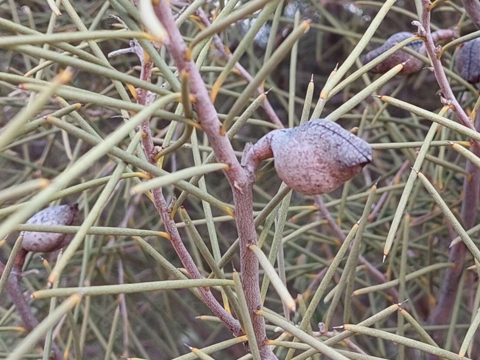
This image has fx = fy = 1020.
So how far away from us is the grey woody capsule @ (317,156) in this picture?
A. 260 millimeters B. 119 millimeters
A

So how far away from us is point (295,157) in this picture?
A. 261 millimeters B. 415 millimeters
A

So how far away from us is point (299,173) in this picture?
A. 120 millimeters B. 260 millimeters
B

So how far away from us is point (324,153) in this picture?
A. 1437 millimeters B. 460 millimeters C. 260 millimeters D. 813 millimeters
C

